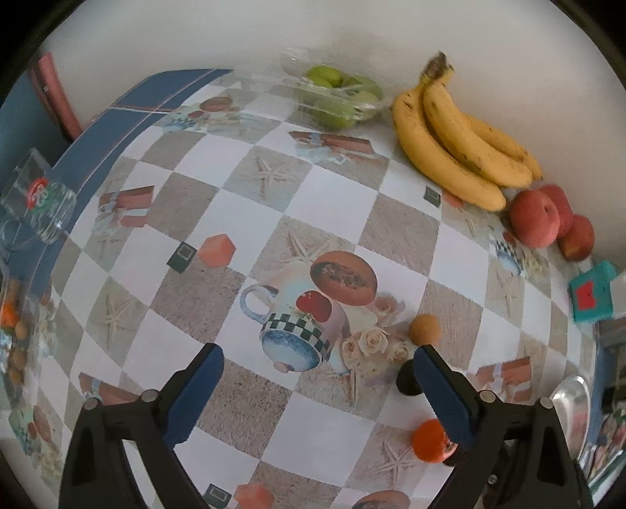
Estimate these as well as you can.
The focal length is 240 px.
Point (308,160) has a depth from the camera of 8.7 inches.
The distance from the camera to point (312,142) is 9.1 inches.
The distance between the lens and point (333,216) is 7.9 inches.
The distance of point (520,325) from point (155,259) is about 14.5 inches.
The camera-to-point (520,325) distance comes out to 7.3 inches.
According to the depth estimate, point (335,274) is 7.4 inches from the camera.
